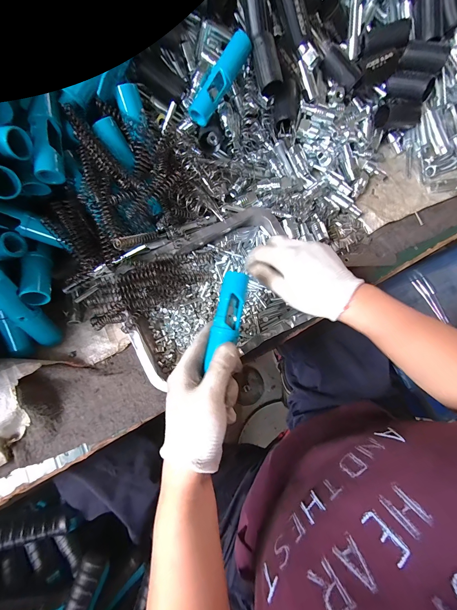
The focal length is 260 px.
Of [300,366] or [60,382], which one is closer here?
[60,382]

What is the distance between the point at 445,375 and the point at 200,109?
440 millimetres

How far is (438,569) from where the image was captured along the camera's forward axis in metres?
0.175

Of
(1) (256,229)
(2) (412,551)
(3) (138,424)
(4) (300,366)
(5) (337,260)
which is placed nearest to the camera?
(2) (412,551)

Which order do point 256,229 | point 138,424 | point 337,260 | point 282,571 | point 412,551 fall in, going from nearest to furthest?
point 412,551
point 282,571
point 337,260
point 138,424
point 256,229

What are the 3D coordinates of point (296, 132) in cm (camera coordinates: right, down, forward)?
(10.7, -27.2, 40.9)

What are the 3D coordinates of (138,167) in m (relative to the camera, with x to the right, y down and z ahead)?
(-0.114, -0.173, 0.327)

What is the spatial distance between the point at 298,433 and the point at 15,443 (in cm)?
38.7

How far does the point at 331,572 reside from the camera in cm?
19.4

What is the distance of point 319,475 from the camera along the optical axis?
0.275 meters

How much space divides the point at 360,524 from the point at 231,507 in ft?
0.916

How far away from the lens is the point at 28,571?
39.3 cm

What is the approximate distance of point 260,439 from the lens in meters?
0.835

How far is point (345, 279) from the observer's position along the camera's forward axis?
29.3 centimetres

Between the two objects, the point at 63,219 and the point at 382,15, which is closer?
the point at 63,219

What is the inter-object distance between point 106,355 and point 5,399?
11.5cm

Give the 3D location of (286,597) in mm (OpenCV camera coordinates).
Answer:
(45, 228, 202)

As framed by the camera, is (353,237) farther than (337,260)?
Yes

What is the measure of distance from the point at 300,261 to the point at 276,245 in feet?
0.123

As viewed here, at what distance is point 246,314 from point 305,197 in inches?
7.94

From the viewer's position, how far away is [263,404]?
867 mm

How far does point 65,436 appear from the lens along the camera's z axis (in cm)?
32.8

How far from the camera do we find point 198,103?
13.62 inches
